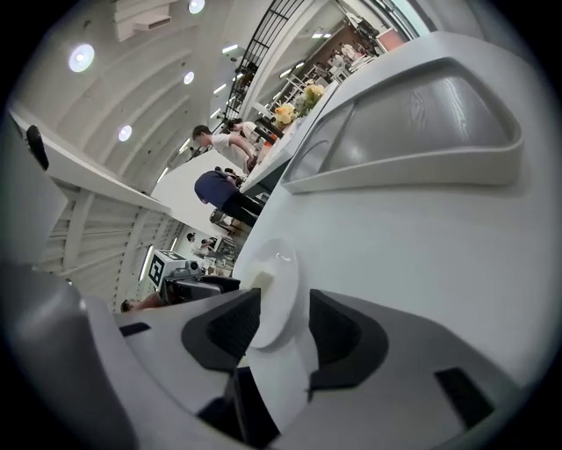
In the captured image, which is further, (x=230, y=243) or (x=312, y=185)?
(x=230, y=243)

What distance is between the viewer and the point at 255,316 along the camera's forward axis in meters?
0.090

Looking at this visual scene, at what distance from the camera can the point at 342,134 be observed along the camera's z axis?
0.188 m

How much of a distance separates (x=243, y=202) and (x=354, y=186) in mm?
1951

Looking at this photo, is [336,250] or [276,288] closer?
[336,250]

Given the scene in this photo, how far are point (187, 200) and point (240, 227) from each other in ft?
6.389

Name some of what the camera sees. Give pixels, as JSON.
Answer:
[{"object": "plate", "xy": [284, 295]}, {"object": "tray", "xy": [422, 122]}, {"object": "food", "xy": [259, 282]}]

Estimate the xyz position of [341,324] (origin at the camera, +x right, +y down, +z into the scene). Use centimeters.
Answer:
(2.8, 4.9, 5.3)

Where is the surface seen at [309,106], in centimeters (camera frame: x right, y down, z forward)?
(15.1, -69.8, 62.1)

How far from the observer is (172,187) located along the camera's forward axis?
3443 mm

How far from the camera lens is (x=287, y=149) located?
413mm

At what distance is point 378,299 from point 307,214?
0.147 metres

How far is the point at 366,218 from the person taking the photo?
0.115 m

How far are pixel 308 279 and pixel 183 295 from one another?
0.232 meters

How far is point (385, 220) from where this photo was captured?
0.098 metres

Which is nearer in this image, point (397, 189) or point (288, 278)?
point (397, 189)

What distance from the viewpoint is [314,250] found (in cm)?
15.5

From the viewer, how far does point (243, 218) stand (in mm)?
1927
